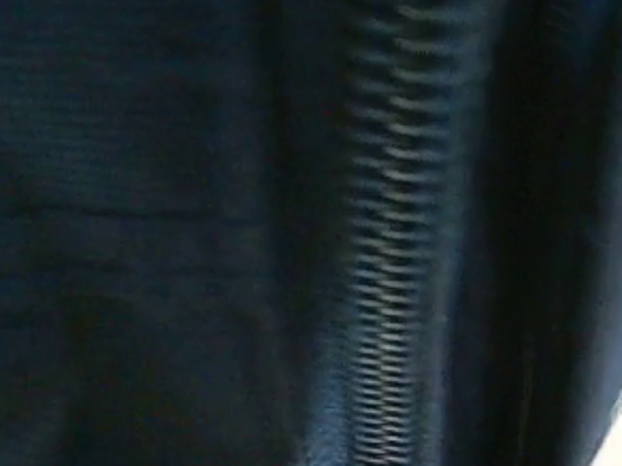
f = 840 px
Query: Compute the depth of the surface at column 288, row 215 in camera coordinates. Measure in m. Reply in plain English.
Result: Looks like 0.071 m.
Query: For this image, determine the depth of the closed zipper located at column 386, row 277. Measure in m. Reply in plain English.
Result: Close to 0.069 m.
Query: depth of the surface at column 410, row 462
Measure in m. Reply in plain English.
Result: Looks like 0.077 m.
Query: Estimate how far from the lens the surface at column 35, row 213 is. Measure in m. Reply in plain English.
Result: The depth is 0.070 m.
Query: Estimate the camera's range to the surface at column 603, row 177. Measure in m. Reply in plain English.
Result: Around 0.078 m.
